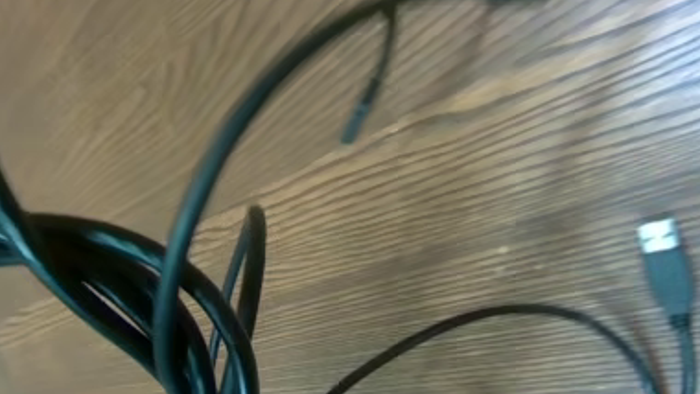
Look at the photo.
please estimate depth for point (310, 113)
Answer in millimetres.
About 379 millimetres.
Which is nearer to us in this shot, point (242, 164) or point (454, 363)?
Point (454, 363).
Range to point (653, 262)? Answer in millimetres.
About 282 millimetres.
